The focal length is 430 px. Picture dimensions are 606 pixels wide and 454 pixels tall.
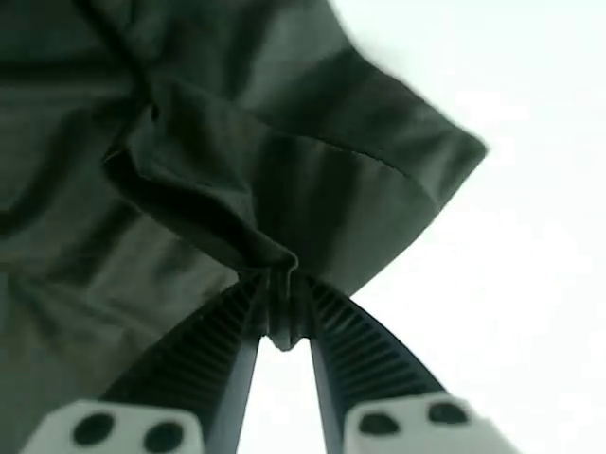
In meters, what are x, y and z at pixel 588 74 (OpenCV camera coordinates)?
(0.190, -0.105, 0.292)

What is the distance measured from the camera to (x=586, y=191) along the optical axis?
310mm

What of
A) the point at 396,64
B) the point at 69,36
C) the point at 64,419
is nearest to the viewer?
the point at 64,419

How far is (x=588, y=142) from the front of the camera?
0.990ft

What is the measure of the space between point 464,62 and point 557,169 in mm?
106

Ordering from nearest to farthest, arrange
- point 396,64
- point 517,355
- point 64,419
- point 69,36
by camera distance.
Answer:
point 64,419 < point 69,36 < point 396,64 < point 517,355

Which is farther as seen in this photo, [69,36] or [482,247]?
[482,247]

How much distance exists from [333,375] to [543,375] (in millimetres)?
304

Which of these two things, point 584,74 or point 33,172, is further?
point 584,74

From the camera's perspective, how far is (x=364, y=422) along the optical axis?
0.076 m

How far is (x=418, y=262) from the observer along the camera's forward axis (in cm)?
27.0

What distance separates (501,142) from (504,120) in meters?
0.014

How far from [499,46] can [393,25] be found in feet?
0.248

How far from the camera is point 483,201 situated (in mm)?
278

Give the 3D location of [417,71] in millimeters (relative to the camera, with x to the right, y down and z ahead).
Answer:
(60, -89, 245)

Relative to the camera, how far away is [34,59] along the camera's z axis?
0.176 meters

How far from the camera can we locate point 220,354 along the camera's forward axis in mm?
97

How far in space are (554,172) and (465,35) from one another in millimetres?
116

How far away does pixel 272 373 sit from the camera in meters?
0.247

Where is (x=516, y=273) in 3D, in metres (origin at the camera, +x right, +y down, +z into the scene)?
(0.143, 0.032, 0.300)

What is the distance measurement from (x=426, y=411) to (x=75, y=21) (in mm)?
197

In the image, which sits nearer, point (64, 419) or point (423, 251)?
point (64, 419)

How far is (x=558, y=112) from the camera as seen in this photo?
0.287m
